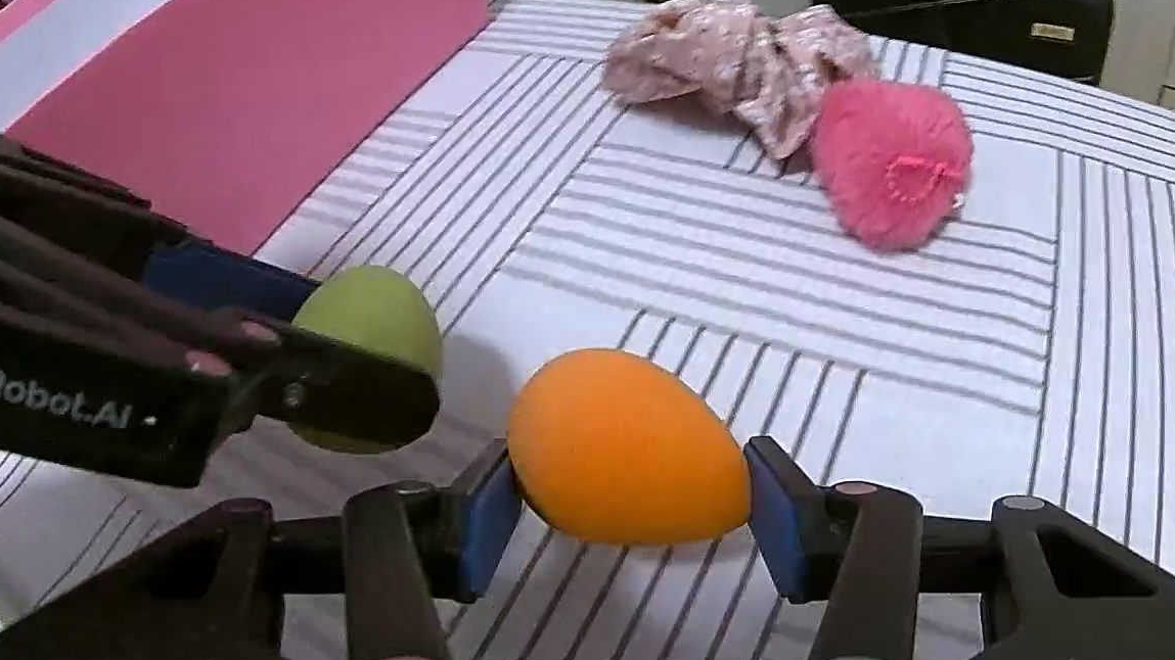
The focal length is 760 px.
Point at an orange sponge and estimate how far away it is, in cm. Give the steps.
Position in the image: (621, 456)
Endpoints: (508, 447), (737, 447)
Size in pixels = 737 - 508 = 229 px
True size ≈ 4.5 cm
Depth = focal length * true size / size in pixels = 760 * 4.5 / 229 = 14.9 cm
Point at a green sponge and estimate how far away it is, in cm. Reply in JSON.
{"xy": [371, 309], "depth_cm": 16.8}
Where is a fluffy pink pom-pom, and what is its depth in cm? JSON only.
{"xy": [888, 147], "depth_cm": 22.5}
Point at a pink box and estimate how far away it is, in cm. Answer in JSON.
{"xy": [223, 50], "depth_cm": 24.0}
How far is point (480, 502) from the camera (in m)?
0.121
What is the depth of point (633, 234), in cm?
25.9
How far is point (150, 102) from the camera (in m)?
0.217
